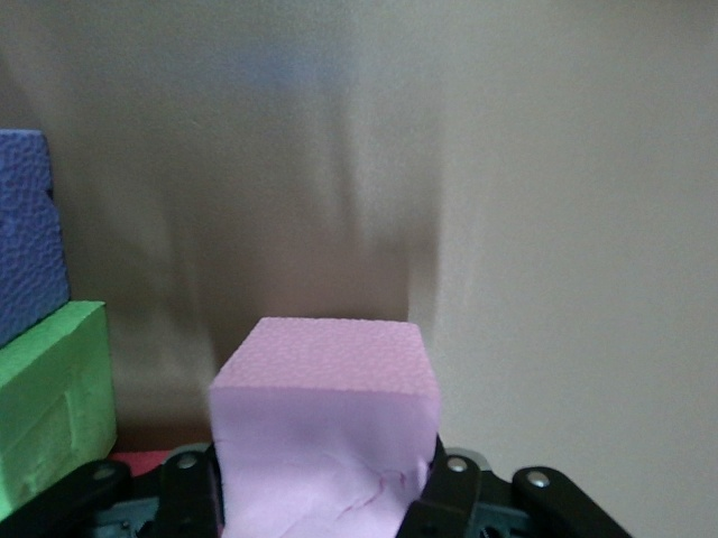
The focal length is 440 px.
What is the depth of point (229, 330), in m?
0.165
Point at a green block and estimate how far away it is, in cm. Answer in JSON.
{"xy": [58, 426], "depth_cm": 13.2}
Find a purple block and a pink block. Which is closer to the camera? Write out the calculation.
Purple block: pixel (34, 274), depth ≈ 13.3 cm
Pink block: pixel (325, 404), depth ≈ 11.0 cm
Depths: 11.0 < 13.3
Answer: pink block
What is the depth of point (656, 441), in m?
0.211
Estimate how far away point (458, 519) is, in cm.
8.6
